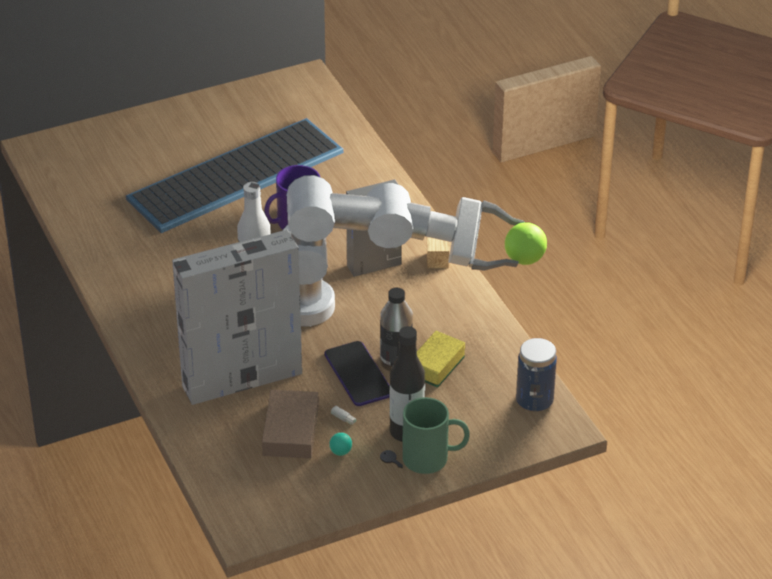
[request] The block seen at column 437, row 253: less than 5.9 metres from camera?
1: Yes
2: No
[reply] 1
[request] What distance is pixel column 284, row 443 from the camera at?
1: 5.71 metres
2: 3.75 metres
[reply] 2
[request] From the camera, how far is the key seen at column 390, row 457?
1: 3.77 metres
2: 2.17 metres
[reply] 1
[request] Determine whether the phone seen at column 358, row 373 is positioned farther from the camera than pixel column 166, row 84.
1: Yes
2: No
[reply] 2
[request] For this image, is the camera closer to pixel column 565, row 355 or not, when compared with the bottle seen at column 391, row 325?
1: Yes
2: No
[reply] 2
[request] Does the gap between the lens and pixel column 551, row 374 exceed 7 metres?
1: Yes
2: No
[reply] 2
[request] Estimate the camera's range to pixel column 714, row 574.
1: 4.74 metres
2: 9.48 metres
3: 18.98 metres
[reply] 1
